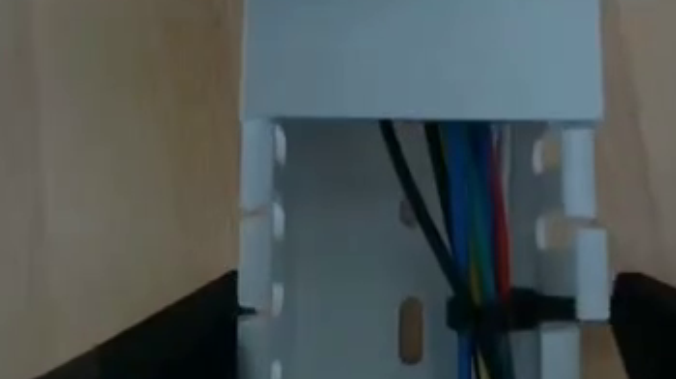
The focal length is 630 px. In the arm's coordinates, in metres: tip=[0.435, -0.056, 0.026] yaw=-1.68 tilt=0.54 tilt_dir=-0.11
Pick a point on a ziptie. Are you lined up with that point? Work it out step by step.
Ziptie: pixel (505, 308)
Spot straight below the gripper: (439, 295)
Error right in the image ≈ 0.011 m
Error up in the image ≈ -0.002 m
Image right, in the arm's axes = (cos(yaw), sin(yaw)) = (cos(-1.68), sin(-1.68)) = (-0.109, -0.994)
Image up, in the arm's axes = (-sin(yaw), cos(yaw)) = (0.994, -0.109)
Move = error right * image right + error up * image up = 0.011 * (-0.109, -0.994) + (-0.002) * (0.994, -0.109) = (-0.003, -0.011) m
New position = tip + move = (0.435, -0.056) + (-0.003, -0.011) = (0.432, -0.067) m
Distance to move = sqrt((-0.003)^2 + (-0.011)^2) = 0.011 m
Lined up (within 0.02 m)? 0.011 < 0.02, so yes
